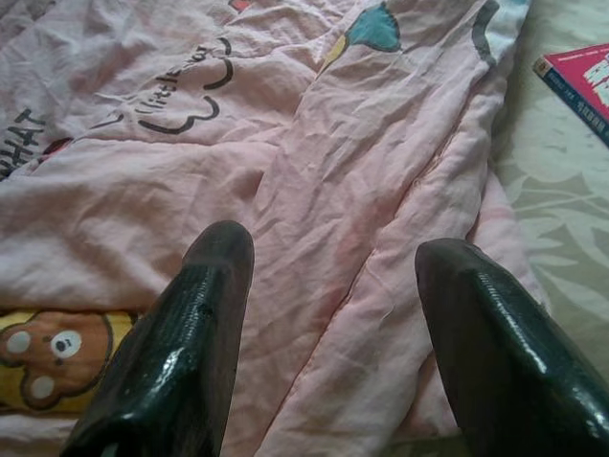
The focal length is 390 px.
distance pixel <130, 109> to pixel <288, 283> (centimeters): 18.4
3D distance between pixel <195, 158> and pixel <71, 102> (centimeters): 16.2
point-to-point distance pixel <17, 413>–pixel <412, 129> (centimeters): 23.9
